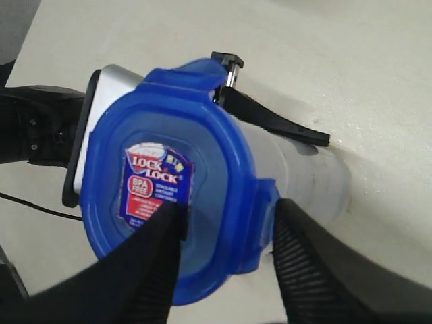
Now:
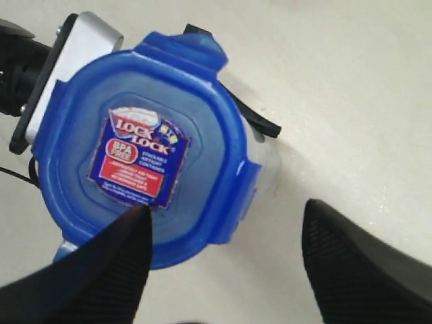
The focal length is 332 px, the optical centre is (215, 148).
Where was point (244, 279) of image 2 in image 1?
hidden
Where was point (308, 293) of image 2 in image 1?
hidden
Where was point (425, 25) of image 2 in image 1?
out of view
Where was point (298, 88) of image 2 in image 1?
[351, 91]
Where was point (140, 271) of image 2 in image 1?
on the gripper
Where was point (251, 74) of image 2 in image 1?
[296, 87]
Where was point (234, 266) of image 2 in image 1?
hidden
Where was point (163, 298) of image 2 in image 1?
out of view
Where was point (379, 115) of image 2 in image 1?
out of view
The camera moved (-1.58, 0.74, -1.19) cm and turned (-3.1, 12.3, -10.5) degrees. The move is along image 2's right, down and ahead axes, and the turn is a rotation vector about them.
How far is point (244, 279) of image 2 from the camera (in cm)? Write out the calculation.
Same point in image 1: hidden, so can't triangulate
Estimated depth ≈ 28.9 cm
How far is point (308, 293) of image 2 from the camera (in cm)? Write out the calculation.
Same point in image 1: hidden, so can't triangulate
Estimated depth ≈ 27.3 cm
